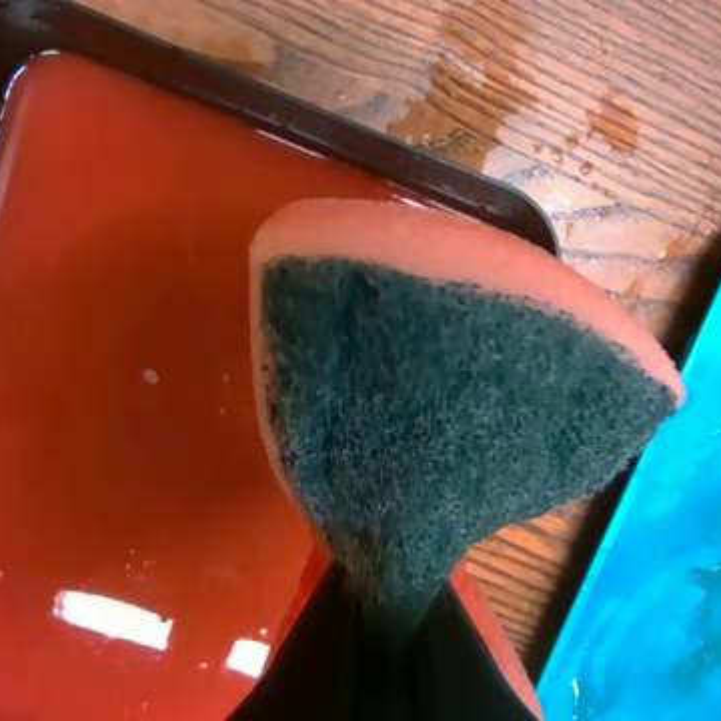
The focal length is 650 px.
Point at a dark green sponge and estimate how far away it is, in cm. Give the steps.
Pixel: (463, 409)
Opposite edges: (331, 258), (528, 516)
Size in the image = √((528 − 331)² + (516 − 258)²) = 325 px
True size ≈ 3.9 cm
Depth = focal length × true size / size in the image = 650 × 3.9 / 325 = 7.8 cm
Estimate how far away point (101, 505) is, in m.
0.23
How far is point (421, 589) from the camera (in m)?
0.08
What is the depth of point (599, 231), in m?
0.24
